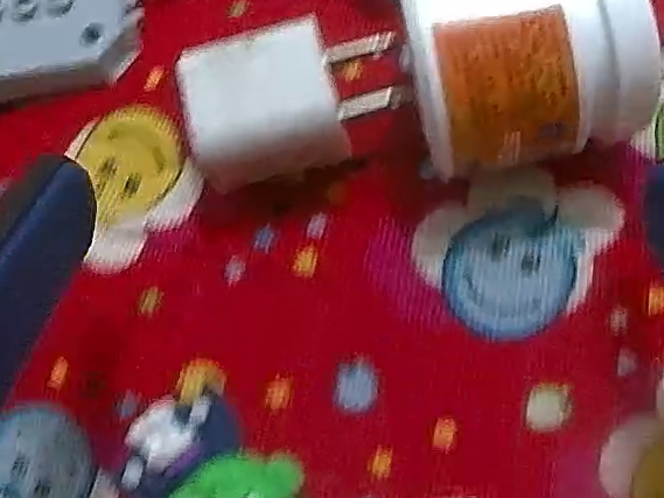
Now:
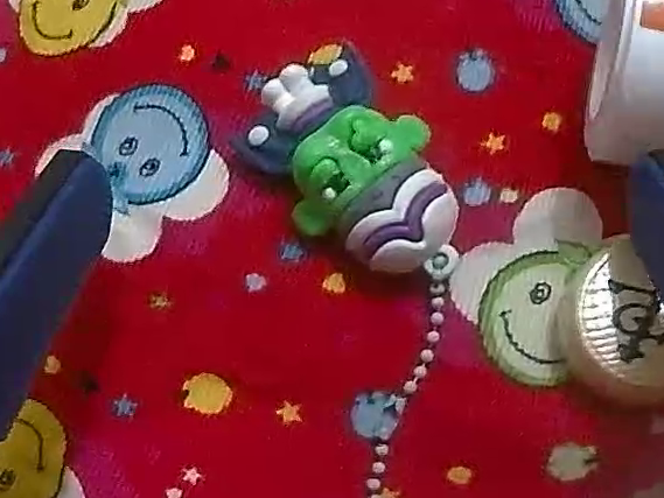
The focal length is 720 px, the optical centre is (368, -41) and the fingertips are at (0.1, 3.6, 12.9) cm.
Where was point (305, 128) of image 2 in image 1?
[174, 478]
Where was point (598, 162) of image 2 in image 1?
[497, 475]
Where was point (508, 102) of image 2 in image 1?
[394, 416]
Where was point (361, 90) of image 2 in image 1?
[228, 433]
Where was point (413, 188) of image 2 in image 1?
out of view
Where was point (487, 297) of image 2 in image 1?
out of view
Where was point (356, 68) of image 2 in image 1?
[222, 407]
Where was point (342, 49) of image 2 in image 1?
[207, 382]
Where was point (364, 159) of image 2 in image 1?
out of view
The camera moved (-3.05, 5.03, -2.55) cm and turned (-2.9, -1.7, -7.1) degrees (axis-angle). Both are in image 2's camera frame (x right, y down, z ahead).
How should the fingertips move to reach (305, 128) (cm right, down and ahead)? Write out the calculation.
In image 1: (174, 478)
Lens distortion: too large to triangulate
Estimated depth ≈ 13.1 cm
Right of the camera = (x − centre x) × depth ÷ focal length = (305 − 368) × 13.1 ÷ 720 = -1.1 cm
Down from the camera = (y − centre y) × depth ÷ focal length = (128 − (-41)) × 13.1 ÷ 720 = 3.1 cm
From the fingertips = (right, down, depth) − fingertips = (-1.1, 3.1, 13.1) − (0.1, 3.6, 12.9) = (-1.2, -0.5, 0.2) cm
If I closed now, would that point be between the fingertips? yes
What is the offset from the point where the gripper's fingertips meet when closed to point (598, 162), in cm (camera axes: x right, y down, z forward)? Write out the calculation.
In image 1: (497, 475)
Lens distortion: too large to triangulate
Estimated depth ≈ 13.4 cm
Right of the camera ≈ 4.6 cm
Down from the camera ≈ 4.0 cm
From the fingertips = (right, down, depth) − fingertips = (4.6, 4.0, 13.4) − (0.1, 3.6, 12.9) = (4.5, 0.4, 0.5) cm
If I closed now, would that point be between the fingertips? maybe
